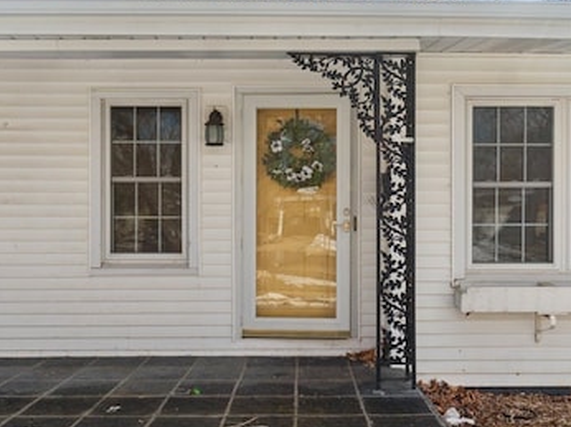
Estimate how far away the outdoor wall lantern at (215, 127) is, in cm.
550.8
